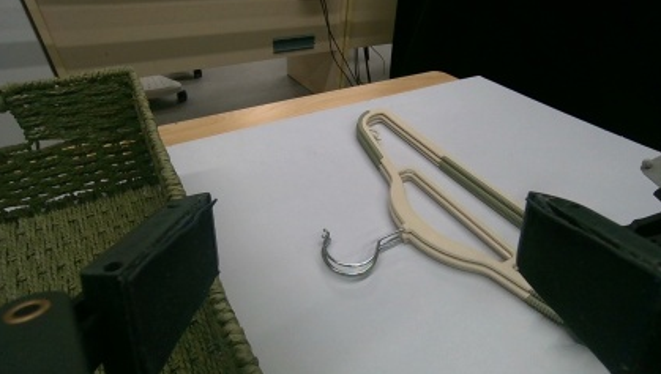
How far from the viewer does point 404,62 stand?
4.918 feet

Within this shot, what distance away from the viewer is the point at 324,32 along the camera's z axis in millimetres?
1589

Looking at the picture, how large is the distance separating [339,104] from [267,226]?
0.320 m

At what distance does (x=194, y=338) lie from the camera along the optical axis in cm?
23.0

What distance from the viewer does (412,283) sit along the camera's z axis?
0.283m

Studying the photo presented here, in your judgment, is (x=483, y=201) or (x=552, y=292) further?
(x=483, y=201)

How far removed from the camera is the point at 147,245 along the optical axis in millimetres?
65

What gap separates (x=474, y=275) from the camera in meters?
0.293

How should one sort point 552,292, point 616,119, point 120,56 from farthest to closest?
point 120,56
point 616,119
point 552,292

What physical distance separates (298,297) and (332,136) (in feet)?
0.819

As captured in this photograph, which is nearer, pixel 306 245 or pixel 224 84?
pixel 306 245

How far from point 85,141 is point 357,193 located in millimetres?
261

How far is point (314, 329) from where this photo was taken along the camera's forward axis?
0.246 m

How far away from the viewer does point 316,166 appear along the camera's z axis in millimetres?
404

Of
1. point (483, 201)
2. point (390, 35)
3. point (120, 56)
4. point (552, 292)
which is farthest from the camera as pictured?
point (390, 35)

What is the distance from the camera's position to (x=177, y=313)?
7.2 cm

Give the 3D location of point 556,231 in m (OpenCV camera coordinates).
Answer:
(0.052, 0.010, 0.079)

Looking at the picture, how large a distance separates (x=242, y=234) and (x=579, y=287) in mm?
276

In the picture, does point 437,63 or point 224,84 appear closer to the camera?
point 437,63

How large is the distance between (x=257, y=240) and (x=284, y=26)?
1.388m

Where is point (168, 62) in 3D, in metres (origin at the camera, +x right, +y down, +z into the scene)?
(-0.624, -0.479, 1.311)

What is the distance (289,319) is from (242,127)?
327mm

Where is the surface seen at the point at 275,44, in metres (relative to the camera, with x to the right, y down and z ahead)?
(-0.242, -0.623, 1.500)
